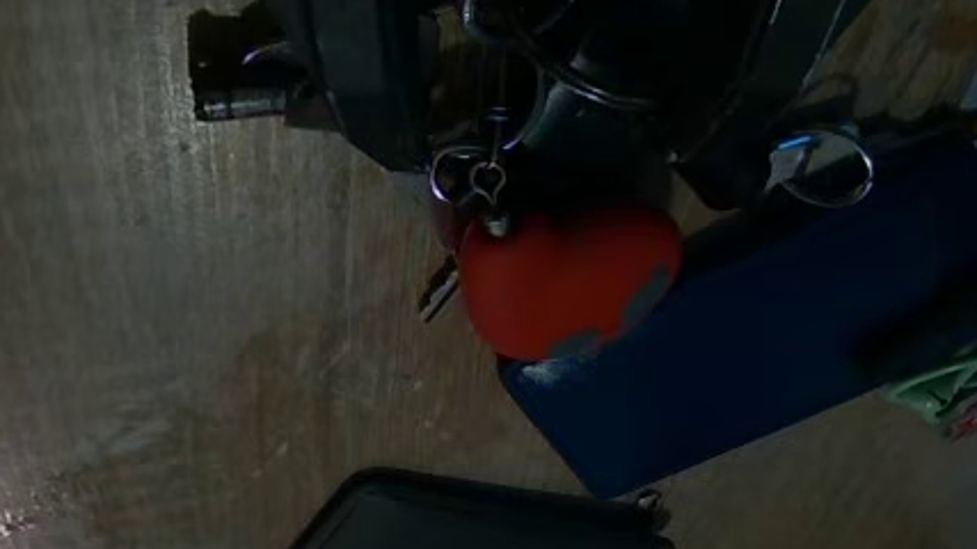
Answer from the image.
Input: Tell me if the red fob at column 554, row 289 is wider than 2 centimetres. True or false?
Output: True
